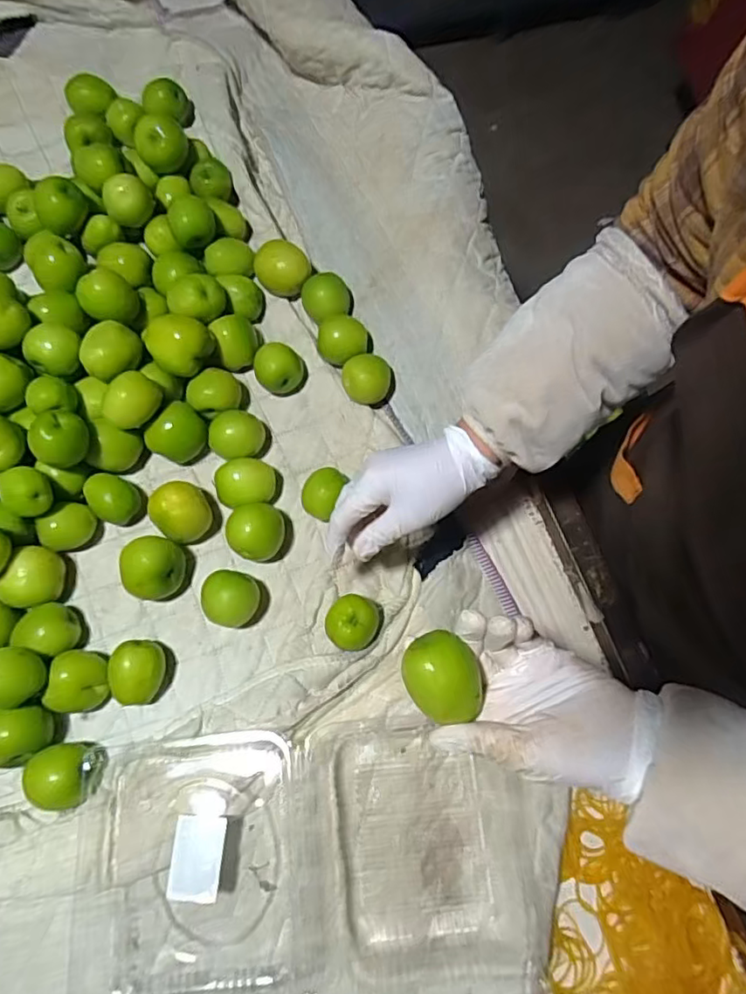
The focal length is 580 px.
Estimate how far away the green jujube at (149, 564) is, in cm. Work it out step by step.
Edges: (118, 568), (187, 568)
Physical span: about 6.3 cm
Apparent span = 187 - 118 = 69 px
Depth = focal length * physical span / apparent span = 580 * 6.3 / 69 = 53.0 cm
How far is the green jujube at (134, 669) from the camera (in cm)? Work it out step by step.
Edges: (137, 640), (137, 706)
Physical span: about 5.9 cm
Apparent span = 706 - 640 = 66 px
Depth = focal length * physical span / apparent span = 580 * 5.9 / 66 = 51.8 cm
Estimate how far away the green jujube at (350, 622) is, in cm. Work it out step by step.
Edges: (353, 593), (353, 652)
Physical span: about 5.3 cm
Apparent span = 652 - 593 = 59 px
Depth = focal length * physical span / apparent span = 580 * 5.3 / 59 = 52.1 cm
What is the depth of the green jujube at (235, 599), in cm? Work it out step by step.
Edges: (199, 598), (263, 598)
Physical span: about 5.9 cm
Apparent span = 263 - 199 = 64 px
Depth = focal length * physical span / apparent span = 580 * 5.9 / 64 = 53.5 cm
